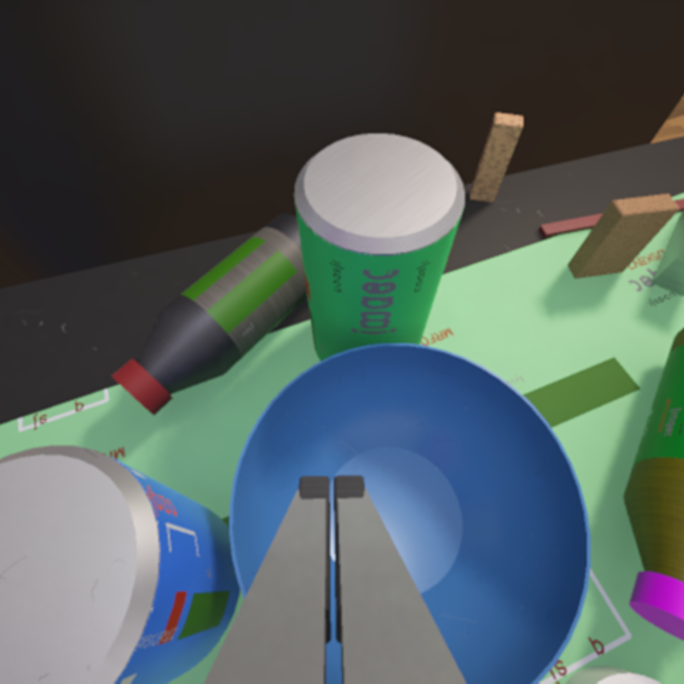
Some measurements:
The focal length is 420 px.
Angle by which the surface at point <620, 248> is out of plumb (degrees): 0 degrees
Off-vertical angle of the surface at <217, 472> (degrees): 90 degrees
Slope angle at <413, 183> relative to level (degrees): 0 degrees
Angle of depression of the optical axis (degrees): 60 degrees
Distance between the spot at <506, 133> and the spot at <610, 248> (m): 0.101 metres
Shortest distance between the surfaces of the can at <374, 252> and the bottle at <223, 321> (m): 0.009 metres
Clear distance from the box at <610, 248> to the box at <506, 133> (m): 0.075 metres
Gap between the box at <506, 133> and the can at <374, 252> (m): 0.121 metres
